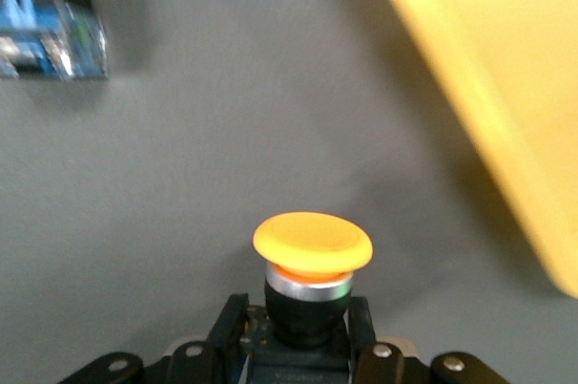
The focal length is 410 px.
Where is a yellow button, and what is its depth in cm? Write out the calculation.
Pixel: (314, 244)
Edges: (254, 244), (371, 244)
Size in the image = 371 - 254 = 117 px
Real size ≈ 3.9 cm
Distance from the camera = focal length · real size / size in the image = 410 · 3.9 / 117 = 13.7 cm
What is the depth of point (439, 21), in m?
0.162
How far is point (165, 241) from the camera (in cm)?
20.2
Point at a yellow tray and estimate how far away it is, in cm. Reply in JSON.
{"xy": [527, 19], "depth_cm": 19.4}
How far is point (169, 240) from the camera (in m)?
0.202
